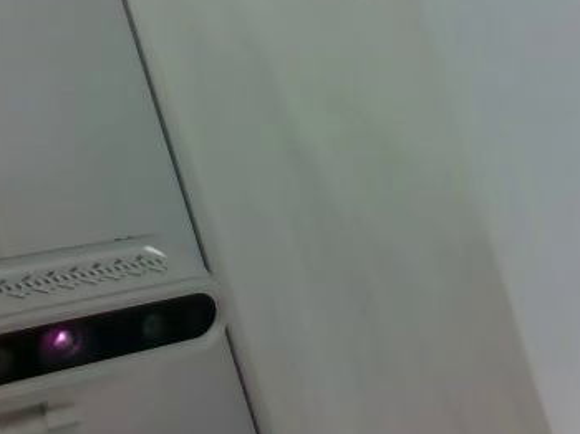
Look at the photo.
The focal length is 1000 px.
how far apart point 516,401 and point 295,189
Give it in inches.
18.1
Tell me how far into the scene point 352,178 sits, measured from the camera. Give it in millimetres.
1227
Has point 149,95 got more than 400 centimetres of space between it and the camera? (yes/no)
No
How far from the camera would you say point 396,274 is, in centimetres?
118.8
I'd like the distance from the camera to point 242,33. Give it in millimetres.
1399
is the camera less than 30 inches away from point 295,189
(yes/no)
No
